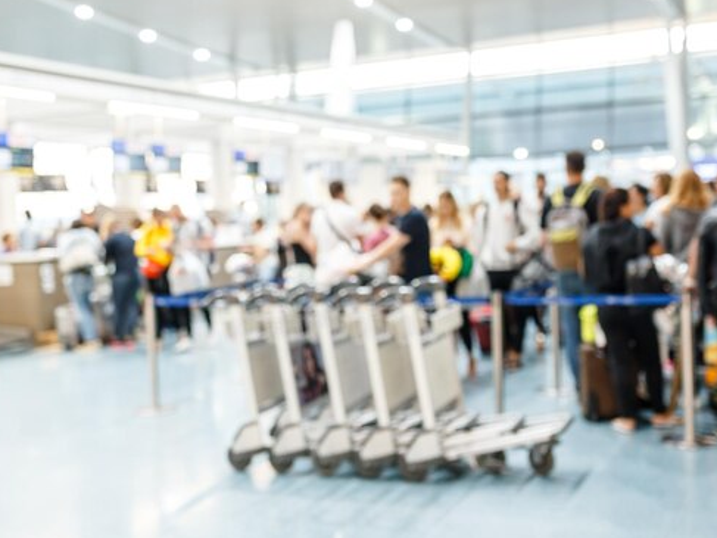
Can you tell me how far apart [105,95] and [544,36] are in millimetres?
7877

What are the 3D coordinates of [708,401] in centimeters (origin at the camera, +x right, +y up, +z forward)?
(235, -89, 605)

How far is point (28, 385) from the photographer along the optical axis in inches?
326

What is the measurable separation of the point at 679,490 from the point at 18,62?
6563 mm

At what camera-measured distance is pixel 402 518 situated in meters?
4.17

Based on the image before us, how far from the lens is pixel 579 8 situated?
1220cm

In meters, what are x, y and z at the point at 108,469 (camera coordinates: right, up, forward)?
(-1.47, -1.18, 5.27)

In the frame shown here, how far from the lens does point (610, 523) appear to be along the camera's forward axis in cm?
395

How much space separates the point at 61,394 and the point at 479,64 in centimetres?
965

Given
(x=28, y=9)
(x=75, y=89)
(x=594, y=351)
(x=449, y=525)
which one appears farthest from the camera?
(x=28, y=9)

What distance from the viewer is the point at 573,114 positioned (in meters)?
15.4

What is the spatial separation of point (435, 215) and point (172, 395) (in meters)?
3.54

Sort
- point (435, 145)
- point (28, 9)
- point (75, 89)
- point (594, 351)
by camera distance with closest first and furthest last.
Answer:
point (594, 351) < point (75, 89) < point (28, 9) < point (435, 145)

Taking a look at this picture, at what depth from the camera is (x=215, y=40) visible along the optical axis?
1331cm

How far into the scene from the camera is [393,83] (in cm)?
1639

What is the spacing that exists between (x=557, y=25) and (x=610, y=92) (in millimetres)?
1897

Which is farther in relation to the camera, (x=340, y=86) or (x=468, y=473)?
(x=340, y=86)

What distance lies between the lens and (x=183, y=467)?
521cm

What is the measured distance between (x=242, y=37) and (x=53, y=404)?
24.2ft

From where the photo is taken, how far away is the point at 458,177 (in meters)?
17.8

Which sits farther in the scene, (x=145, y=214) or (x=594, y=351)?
(x=145, y=214)

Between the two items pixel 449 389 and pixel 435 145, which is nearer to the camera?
pixel 449 389

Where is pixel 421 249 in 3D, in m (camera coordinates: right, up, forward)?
(0.46, 0.14, 6.50)
